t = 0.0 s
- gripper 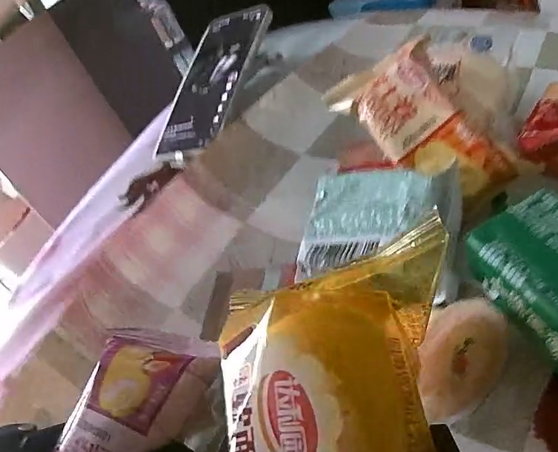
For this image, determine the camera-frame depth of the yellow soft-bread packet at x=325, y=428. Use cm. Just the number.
8.7

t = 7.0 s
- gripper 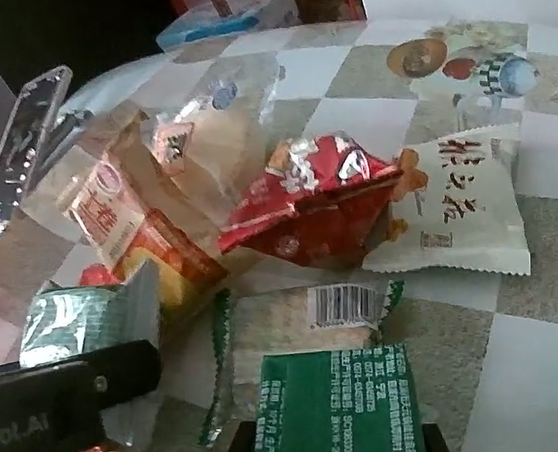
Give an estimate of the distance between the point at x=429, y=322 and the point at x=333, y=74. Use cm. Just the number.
19.6

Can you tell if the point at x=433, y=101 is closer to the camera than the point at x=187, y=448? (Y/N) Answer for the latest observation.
N

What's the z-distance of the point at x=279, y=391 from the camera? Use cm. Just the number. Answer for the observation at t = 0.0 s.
9.3

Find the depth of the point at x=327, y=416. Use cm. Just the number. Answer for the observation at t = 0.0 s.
8.8

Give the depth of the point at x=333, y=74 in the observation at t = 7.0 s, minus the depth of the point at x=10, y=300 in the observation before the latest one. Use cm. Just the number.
-5.8

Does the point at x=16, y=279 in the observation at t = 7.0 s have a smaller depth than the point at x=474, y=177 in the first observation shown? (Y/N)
N

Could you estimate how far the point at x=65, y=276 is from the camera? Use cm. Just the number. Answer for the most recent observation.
25.6

